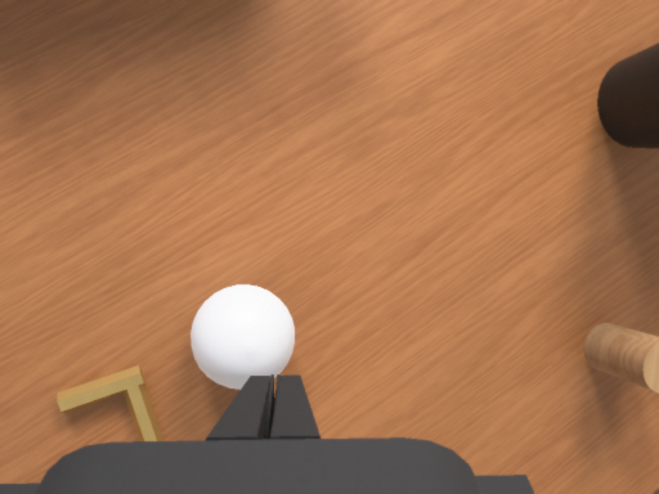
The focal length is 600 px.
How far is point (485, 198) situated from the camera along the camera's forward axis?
299 mm

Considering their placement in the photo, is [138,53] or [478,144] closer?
[138,53]

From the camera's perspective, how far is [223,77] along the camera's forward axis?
0.856 feet

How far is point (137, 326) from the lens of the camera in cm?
25.9

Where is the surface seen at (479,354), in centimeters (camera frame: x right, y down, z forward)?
(7.6, 5.4, 30.4)

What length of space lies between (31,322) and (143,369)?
4.9 centimetres

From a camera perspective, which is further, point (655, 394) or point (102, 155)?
point (655, 394)

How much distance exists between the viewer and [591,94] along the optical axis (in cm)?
31.1

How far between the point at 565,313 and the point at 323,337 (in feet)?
0.432

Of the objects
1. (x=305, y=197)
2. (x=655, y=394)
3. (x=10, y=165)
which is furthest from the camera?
(x=655, y=394)

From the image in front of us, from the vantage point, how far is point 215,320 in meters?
0.232

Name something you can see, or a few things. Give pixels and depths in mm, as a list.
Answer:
- cylinder [624, 354]: 293 mm
- hex key [113, 387]: 250 mm
- ball [242, 335]: 229 mm

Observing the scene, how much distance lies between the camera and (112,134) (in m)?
0.251

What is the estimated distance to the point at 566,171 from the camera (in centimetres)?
31.0

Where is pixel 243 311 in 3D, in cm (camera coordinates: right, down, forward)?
(-3.3, 2.5, 23.2)

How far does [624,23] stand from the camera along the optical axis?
313mm

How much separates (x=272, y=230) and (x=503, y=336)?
13.1 centimetres

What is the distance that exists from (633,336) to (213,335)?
206 mm
